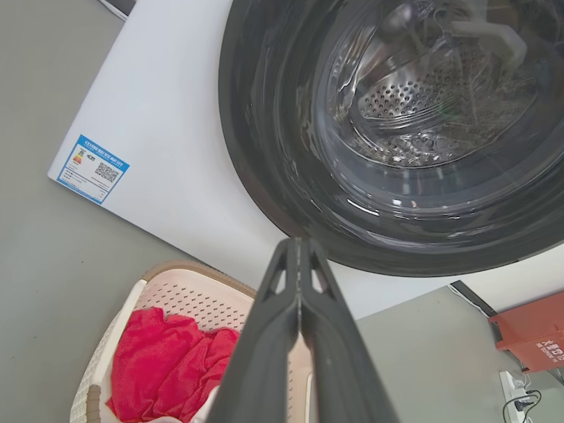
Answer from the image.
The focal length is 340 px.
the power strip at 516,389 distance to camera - 1052 mm
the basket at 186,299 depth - 444 mm
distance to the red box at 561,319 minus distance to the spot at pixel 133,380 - 669 mm
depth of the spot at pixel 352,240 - 421 mm
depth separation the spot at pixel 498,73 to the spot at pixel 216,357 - 110 mm
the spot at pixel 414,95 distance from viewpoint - 352 mm
